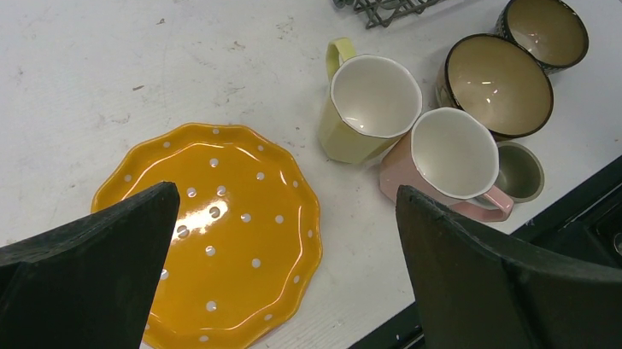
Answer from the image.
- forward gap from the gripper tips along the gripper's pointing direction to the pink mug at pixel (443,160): 13.3 cm
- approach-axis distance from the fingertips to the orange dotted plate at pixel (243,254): 5.2 cm
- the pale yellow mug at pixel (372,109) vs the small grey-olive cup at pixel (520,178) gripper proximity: the pale yellow mug
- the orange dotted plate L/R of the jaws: left
